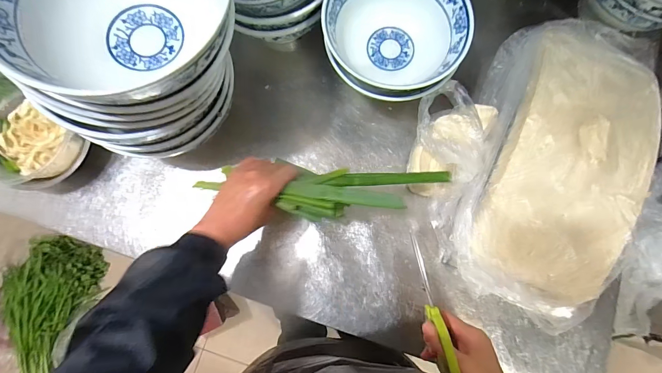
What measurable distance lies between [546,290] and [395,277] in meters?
0.209

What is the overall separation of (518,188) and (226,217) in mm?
384

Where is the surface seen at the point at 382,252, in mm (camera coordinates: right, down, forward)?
(81, 105, 519)

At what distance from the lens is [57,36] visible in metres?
0.318

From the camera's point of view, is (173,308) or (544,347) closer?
(173,308)

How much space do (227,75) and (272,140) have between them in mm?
148

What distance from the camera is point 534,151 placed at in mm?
457

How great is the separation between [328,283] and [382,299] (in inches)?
3.39

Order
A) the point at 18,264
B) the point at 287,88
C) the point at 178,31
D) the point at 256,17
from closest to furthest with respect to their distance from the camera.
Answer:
the point at 178,31 < the point at 256,17 < the point at 287,88 < the point at 18,264

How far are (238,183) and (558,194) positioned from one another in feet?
1.392

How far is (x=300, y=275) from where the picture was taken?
0.510 meters

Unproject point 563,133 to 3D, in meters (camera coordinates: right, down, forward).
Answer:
(0.323, -0.074, 0.456)

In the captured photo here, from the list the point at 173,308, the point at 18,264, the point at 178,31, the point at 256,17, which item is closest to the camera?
the point at 173,308

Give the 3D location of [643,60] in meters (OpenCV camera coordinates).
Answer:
(0.510, -0.205, 0.536)

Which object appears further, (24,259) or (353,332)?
(24,259)

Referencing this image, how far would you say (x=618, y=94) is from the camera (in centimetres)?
48.9

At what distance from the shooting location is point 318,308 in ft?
1.644

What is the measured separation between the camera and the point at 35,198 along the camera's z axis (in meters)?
0.518

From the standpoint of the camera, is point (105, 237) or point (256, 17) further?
point (105, 237)

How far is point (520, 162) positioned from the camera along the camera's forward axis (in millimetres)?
459

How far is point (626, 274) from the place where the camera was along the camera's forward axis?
0.523 m

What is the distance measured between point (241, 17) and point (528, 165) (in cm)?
44.1

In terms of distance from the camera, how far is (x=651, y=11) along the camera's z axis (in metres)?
0.467
